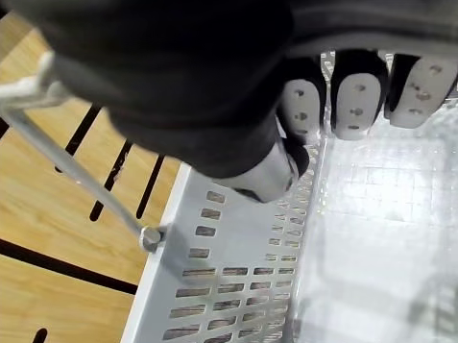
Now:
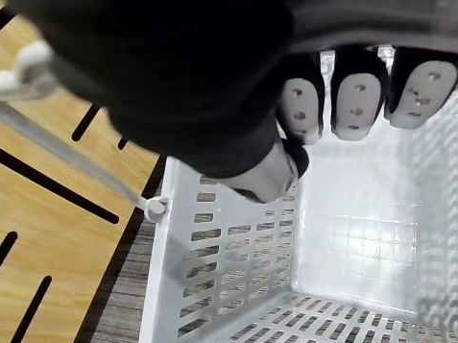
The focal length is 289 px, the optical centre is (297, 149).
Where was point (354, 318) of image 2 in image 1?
out of view
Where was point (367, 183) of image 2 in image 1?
[404, 232]
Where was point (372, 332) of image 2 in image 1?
out of view
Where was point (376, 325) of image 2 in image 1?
out of view
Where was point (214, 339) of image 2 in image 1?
out of view
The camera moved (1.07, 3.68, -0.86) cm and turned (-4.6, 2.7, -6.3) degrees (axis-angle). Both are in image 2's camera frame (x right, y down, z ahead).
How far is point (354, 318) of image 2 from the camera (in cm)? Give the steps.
Same point in image 1: out of view, so can't triangulate
Depth ~ 28.6 cm
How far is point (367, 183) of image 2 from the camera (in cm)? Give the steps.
Same point in image 1: (404, 232)
Lens distortion: small
With the camera's turn undone = (404, 232) rotated by (4.6, -2.7, 6.3) degrees = (379, 216)
Parallax in y = 216 - 183 = 33 px
Pixels from centre = 216 - 149 = 67 px
Depth = (focal length * move down - pixels from centre * move ahead) / parallax = (289 * 3.68 - 67 * (-0.86)) / 33 = (1063.52 - (-57.62)) / 33 = 1121.14 / 33 = 34.0 cm
